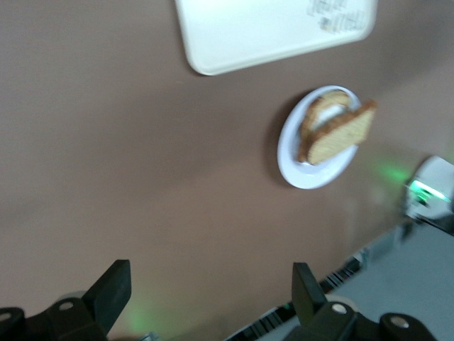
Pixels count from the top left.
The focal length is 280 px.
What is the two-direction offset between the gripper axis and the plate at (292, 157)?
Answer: right: 14.1 cm, then up: 6.0 cm
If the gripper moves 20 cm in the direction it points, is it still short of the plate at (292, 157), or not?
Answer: yes
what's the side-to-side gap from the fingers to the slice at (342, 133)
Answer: right: 22.5 cm
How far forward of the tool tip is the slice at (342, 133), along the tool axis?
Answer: 36.7 cm
